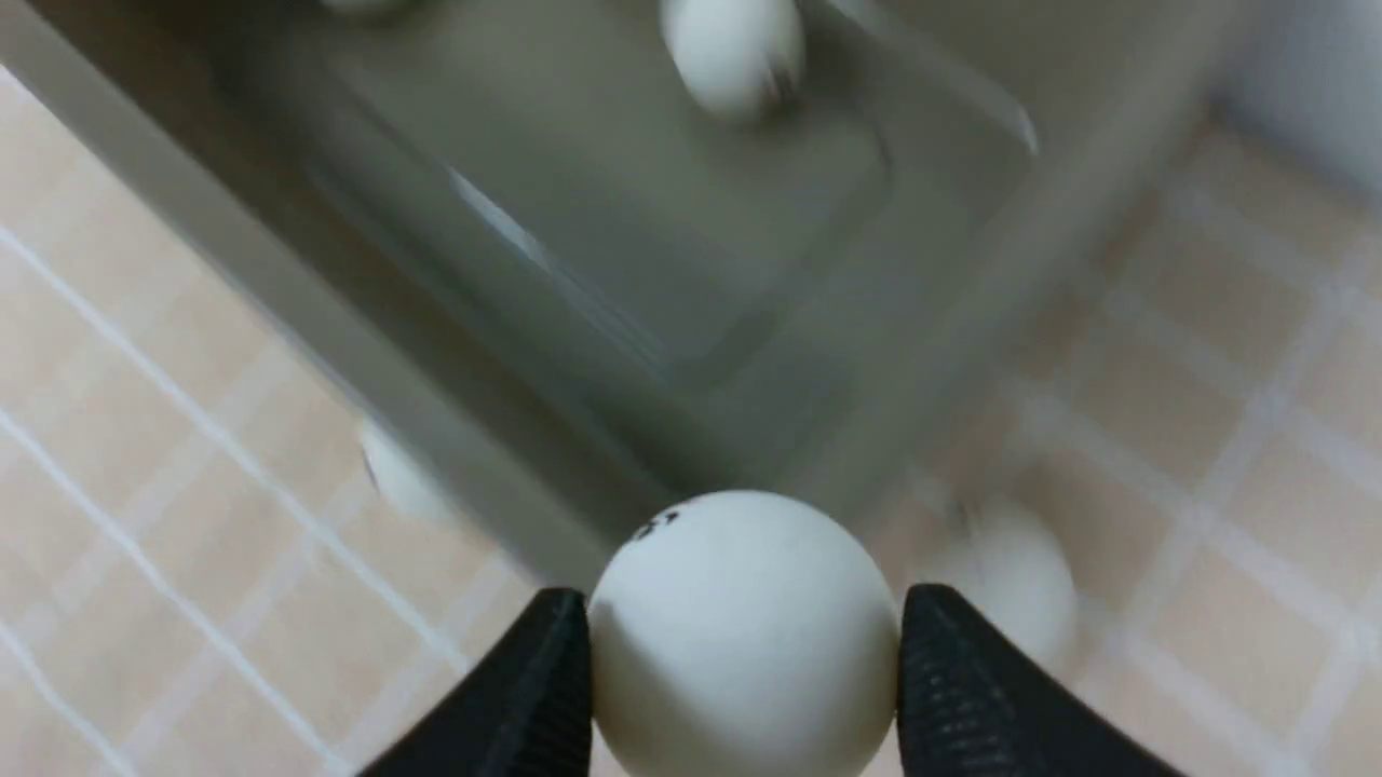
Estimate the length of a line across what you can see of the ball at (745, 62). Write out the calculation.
Real span ~ 4.1 cm
Endpoints: (673, 62), (804, 62)
Span in pixels = 804 - 673 = 131 px
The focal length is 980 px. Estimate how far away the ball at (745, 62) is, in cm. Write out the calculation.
Distance from the camera = focal length * real span / span in pixels = 980 * 4.1 / 131 = 30.7 cm
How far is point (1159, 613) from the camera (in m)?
0.263
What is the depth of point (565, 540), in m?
0.184
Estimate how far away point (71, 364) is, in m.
0.301
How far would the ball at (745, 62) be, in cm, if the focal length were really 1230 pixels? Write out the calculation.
Distance from the camera = focal length * real span / span in pixels = 1230 * 4.1 / 131 = 38.5 cm
